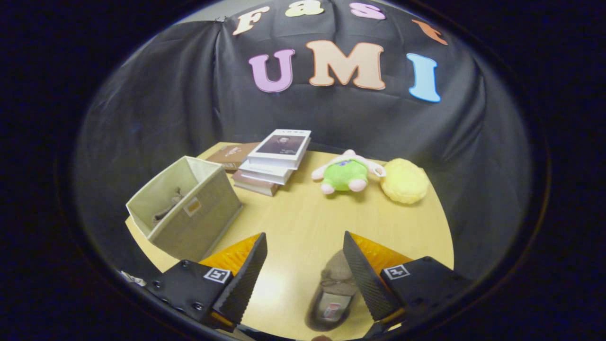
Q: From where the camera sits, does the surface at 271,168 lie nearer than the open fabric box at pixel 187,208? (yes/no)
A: No
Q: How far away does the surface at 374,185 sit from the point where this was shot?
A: 498 mm
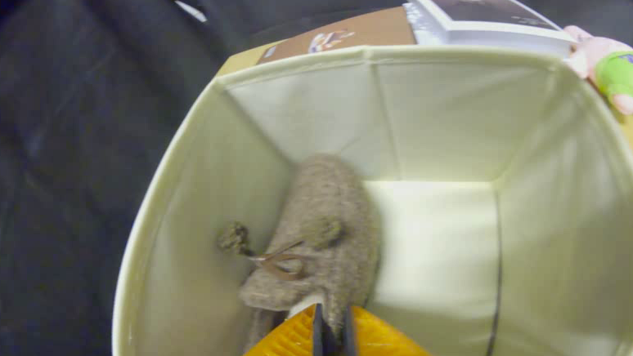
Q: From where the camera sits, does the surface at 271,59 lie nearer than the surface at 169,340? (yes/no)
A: No
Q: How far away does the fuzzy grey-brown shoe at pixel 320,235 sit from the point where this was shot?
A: 141 mm
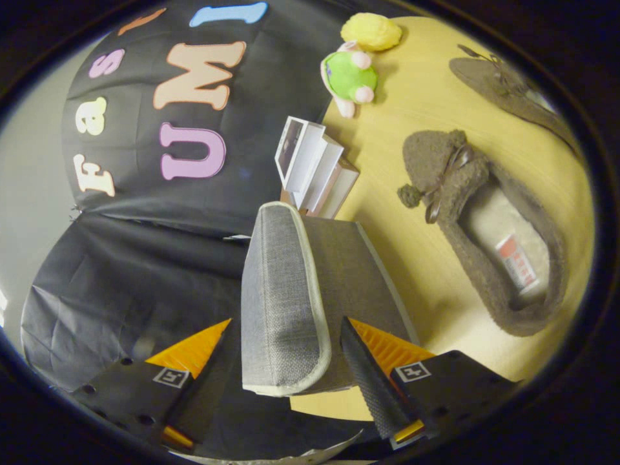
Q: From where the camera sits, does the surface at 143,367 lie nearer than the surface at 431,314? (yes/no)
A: Yes
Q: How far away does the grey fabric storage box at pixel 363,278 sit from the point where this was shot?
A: 250 mm
